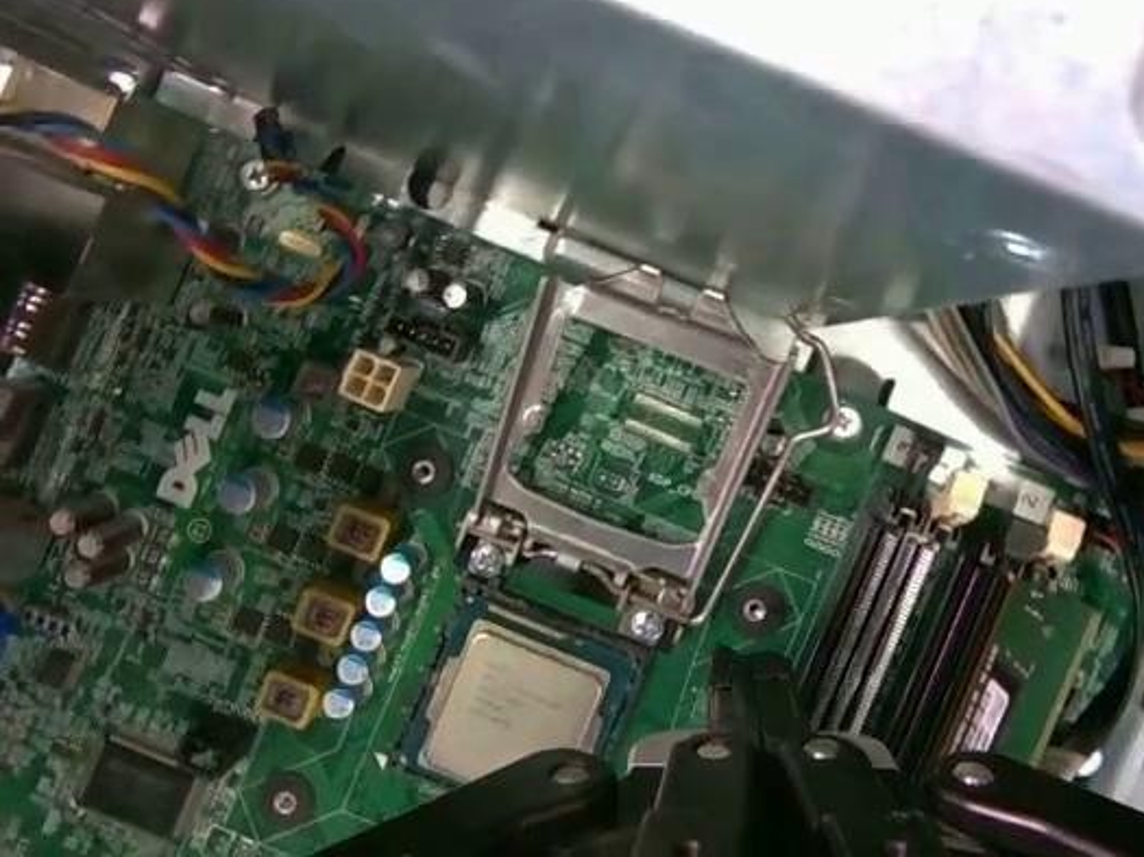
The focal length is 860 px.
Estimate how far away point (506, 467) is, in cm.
17.4
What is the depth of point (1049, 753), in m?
0.173
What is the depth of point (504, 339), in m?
0.182
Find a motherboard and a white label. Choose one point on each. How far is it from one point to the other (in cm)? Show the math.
Motherboard: at (371, 546), depth: about 17.4 cm
White label: at (177, 487), depth: about 18.0 cm
Offset in the image plane: about 4.5 cm
Depth offset = 18.0 - 17.4 = 0.6 cm
Distance = sqrt(offset in the image plane^2 + depth offset^2) = sqrt(4.5^2 + 0.6^2) = 4.5 cm
